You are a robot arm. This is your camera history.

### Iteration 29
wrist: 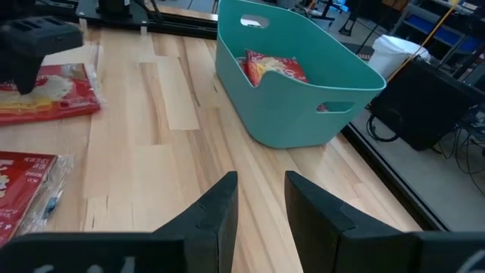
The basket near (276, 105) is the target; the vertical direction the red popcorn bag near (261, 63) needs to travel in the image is down.
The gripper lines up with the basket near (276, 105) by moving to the right.

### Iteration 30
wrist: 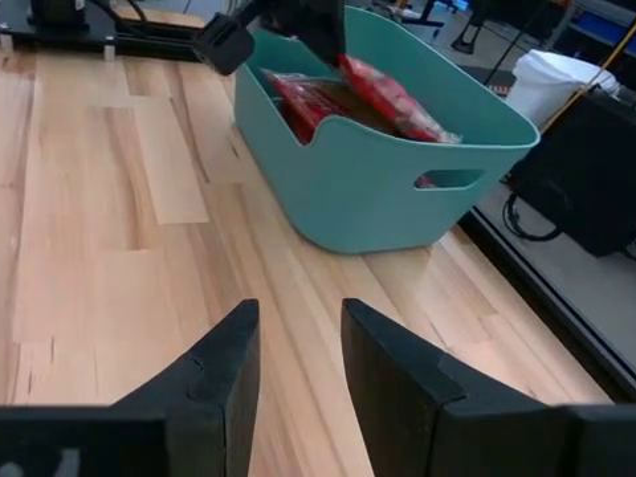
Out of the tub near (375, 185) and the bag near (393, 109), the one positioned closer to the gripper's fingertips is the tub.

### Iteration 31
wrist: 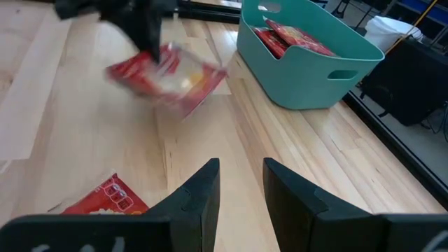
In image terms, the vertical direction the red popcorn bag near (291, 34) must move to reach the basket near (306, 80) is down.
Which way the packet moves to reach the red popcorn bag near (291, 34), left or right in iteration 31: right.
